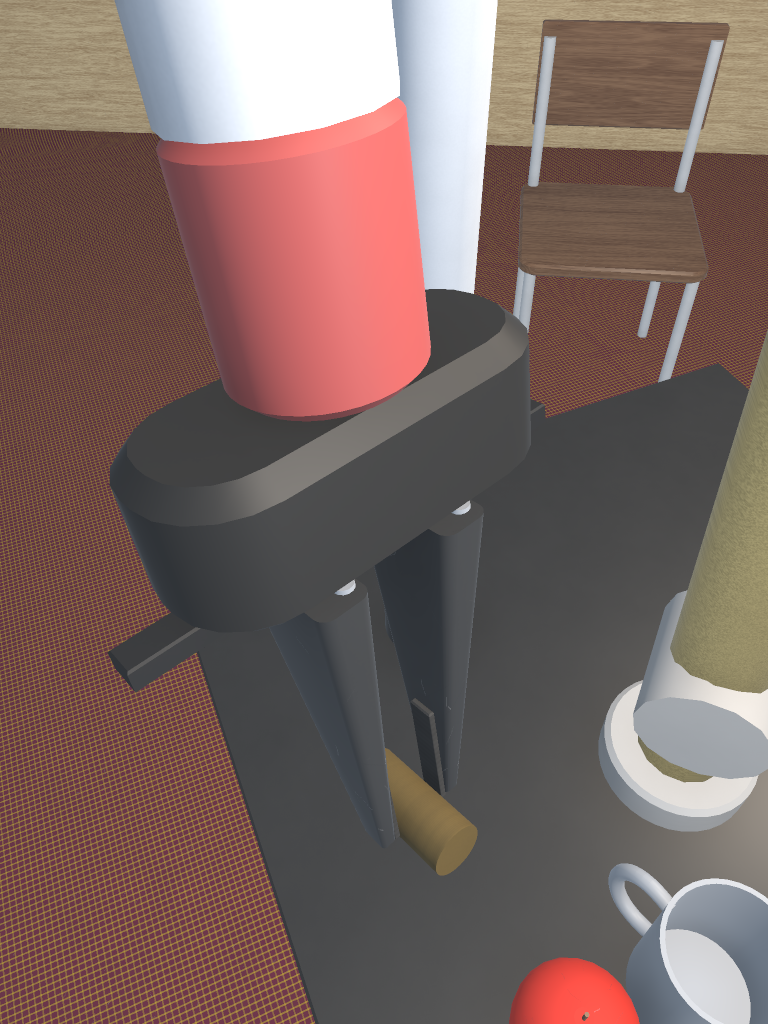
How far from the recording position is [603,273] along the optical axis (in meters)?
1.92

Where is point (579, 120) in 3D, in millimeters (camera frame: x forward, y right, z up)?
(2052, 490, 981)

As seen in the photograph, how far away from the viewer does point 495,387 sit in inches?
6.57

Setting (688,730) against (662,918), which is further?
(688,730)

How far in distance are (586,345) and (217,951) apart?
1873 millimetres

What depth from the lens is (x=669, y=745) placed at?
0.53 meters

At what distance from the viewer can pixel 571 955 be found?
0.54m

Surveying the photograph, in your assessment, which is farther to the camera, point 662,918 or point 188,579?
point 662,918

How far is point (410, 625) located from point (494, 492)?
61.1 cm

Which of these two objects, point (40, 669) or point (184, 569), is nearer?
point (184, 569)

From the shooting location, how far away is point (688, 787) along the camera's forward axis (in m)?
0.58

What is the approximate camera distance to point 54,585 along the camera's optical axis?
190.6 centimetres

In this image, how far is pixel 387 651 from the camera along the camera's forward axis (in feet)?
2.30

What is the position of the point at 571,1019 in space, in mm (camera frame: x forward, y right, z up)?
(457, 105, -283)

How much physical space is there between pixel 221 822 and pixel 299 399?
1.53m

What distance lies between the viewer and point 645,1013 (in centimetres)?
49.8

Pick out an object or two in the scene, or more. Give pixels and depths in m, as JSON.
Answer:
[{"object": "cylinder", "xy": [428, 819], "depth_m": 0.249}]

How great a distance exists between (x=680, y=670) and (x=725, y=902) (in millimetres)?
141
